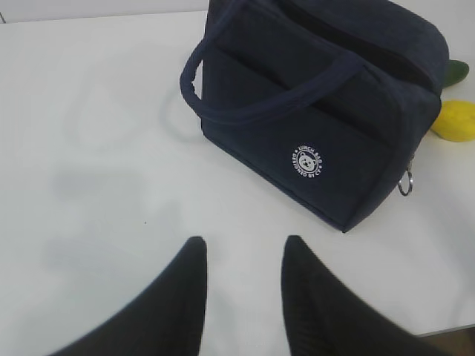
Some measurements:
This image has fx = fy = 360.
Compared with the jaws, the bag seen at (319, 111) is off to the right.
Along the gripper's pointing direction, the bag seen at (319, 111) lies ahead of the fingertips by 0.229 meters.
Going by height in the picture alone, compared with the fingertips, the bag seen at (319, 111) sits higher.
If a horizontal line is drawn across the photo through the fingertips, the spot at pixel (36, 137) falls above it.
